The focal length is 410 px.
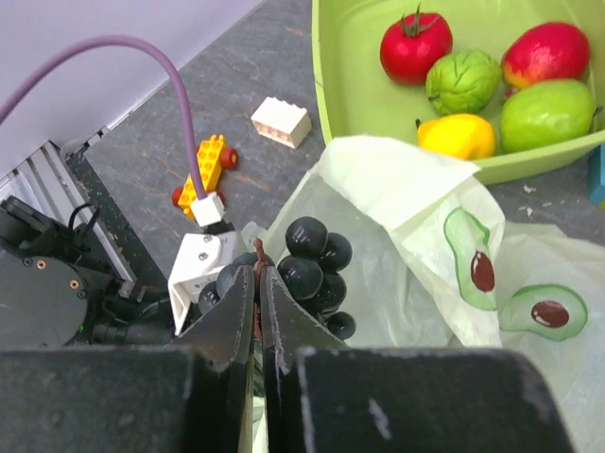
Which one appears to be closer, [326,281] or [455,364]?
[455,364]

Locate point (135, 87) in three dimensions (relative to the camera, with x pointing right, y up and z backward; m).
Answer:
(-0.295, 0.247, -0.695)

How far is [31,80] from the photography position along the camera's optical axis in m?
0.343

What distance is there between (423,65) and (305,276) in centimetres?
39.1

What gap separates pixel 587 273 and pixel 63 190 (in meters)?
0.641

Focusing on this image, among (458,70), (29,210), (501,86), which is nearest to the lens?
(29,210)

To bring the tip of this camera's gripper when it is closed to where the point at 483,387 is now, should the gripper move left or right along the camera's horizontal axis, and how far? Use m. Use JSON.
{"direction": "right", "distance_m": 0.030}

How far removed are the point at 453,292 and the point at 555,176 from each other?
281 mm

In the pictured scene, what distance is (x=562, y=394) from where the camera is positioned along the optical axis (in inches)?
12.31

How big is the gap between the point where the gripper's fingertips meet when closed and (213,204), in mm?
148

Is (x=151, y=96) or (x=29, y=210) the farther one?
(x=151, y=96)

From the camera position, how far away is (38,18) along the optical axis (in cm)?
53.2

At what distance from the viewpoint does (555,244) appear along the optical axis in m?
0.347

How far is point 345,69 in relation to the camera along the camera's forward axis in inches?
21.53

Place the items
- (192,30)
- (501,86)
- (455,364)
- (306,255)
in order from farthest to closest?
1. (192,30)
2. (501,86)
3. (306,255)
4. (455,364)

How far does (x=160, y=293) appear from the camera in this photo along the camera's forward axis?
31.6 cm

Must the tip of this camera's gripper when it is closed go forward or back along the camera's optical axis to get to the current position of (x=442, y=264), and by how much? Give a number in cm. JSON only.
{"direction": "forward", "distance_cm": 7.6}

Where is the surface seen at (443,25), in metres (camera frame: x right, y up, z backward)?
(0.155, 0.223, -0.466)

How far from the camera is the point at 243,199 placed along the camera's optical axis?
50.4 centimetres

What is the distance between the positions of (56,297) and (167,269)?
0.249 m

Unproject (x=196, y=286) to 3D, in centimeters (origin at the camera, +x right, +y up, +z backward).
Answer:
(-7.0, -3.9, -26.1)

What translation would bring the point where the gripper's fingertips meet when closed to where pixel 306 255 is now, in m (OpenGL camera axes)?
(0.017, 0.006, -0.020)

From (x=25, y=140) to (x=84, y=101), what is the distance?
11.4 centimetres

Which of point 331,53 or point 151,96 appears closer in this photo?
point 331,53

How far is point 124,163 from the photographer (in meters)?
0.581

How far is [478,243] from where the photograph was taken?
23.1 cm
